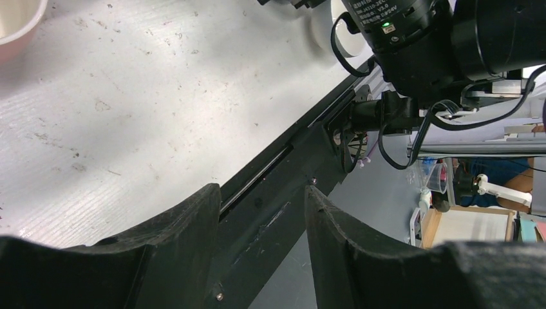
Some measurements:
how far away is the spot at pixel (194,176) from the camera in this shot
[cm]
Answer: 32.7 centimetres
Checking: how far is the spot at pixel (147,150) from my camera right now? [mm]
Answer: 288 millimetres
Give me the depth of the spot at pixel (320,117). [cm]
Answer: 51.0 centimetres
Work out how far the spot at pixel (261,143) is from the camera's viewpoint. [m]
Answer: 0.403 metres
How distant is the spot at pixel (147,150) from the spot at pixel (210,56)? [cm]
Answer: 13.9 centimetres
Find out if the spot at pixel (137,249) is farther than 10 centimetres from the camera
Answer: Nope
